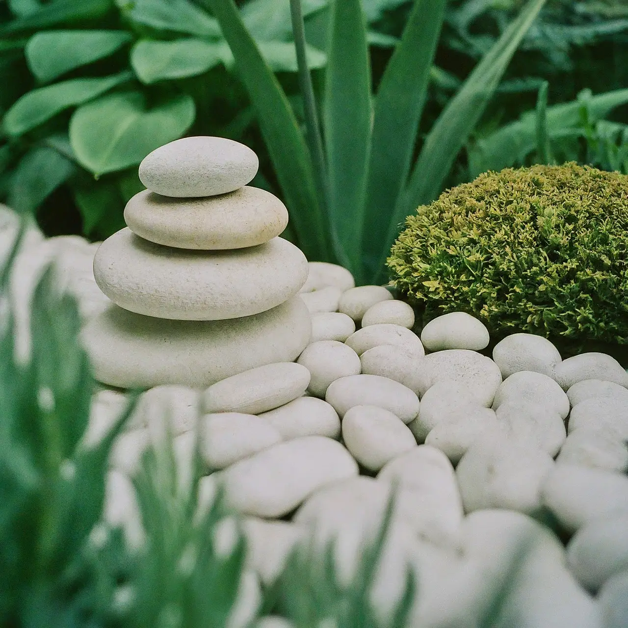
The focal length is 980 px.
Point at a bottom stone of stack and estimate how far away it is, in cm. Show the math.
Location: (191, 345)
Edges: (89, 354), (309, 336)
Size in pixels = √((309 − 89)² + (354 − 336)²) = 221 px
True size ≈ 15.8 cm
Distance = focal length × true size ÷ size in pixels = 980 × 15.8 ÷ 221 = 70.1 cm
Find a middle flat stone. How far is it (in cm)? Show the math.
Location: (197, 278)
Edges: (93, 274), (304, 280)
Size in pixels = √((304 − 93)² + (280 − 274)²) = 211 px
True size ≈ 14.8 cm
Distance = focal length × true size ÷ size in pixels = 980 × 14.8 ÷ 211 = 68.7 cm
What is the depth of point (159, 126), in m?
0.975
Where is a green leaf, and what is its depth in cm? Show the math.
Location: (126, 129)
Edges: (72, 145), (194, 109)
Size in pixels = √((194 − 72)² + (145 − 109)²) = 127 px
True size ≈ 12.6 cm
Distance = focal length × true size ÷ size in pixels = 980 × 12.6 ÷ 127 = 97.2 cm
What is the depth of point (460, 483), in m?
0.586
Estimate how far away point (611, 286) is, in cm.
74.3
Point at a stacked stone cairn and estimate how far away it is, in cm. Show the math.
Location: (198, 274)
Edges: (170, 381), (230, 141)
Size in pixels = √((230 − 170)² + (381 − 141)²) = 247 px
True size ≈ 17.6 cm
Distance = focal length × true size ÷ size in pixels = 980 × 17.6 ÷ 247 = 69.8 cm
